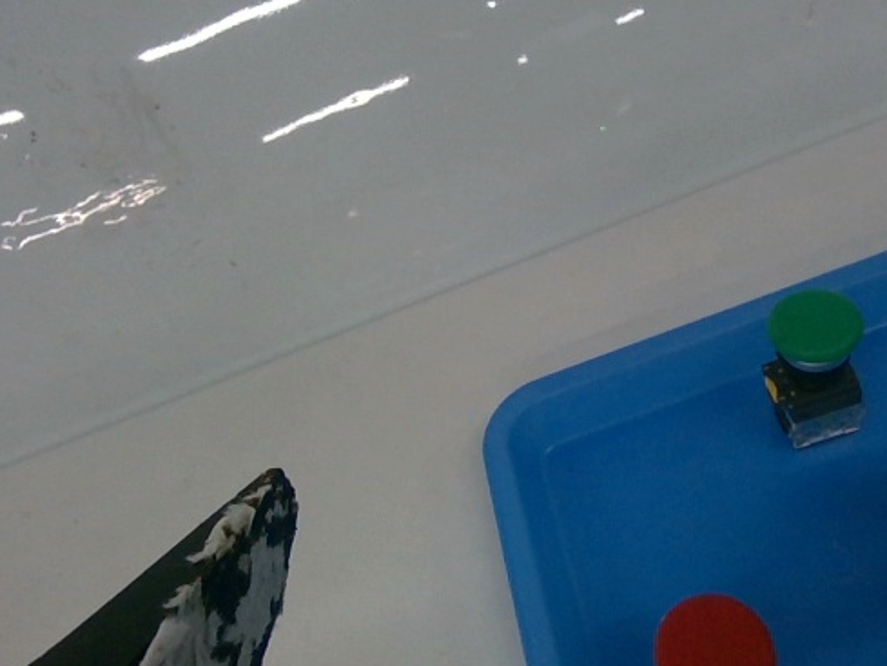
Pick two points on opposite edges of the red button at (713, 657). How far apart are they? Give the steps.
Real size ≈ 3.7 cm
Endpoints: (655, 657), (775, 657)
Size in pixels = 775 - 655 = 120 px
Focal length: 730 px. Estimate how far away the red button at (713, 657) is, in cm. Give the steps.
Depth = focal length × real size / size in pixels = 730 × 3.7 / 120 = 22.5 cm
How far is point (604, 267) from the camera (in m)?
0.470
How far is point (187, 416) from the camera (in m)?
0.485
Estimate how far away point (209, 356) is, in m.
0.509
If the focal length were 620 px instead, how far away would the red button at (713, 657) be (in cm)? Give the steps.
Depth = focal length × real size / size in pixels = 620 × 3.7 / 120 = 19.1 cm
